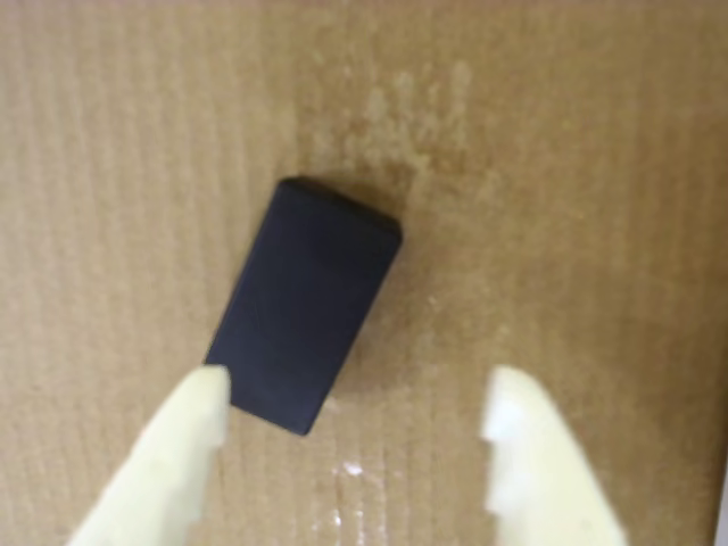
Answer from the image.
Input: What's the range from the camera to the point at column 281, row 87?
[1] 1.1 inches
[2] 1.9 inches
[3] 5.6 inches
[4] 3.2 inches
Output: [3]
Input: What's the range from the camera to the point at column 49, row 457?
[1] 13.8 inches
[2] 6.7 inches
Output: [2]
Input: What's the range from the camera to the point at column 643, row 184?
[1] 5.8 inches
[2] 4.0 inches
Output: [1]
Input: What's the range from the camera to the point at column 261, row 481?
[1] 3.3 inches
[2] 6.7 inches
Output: [2]
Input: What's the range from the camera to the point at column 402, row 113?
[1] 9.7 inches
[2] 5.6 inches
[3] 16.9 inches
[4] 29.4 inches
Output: [2]
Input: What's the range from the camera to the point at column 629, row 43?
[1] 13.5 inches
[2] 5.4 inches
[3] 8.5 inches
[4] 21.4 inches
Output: [2]
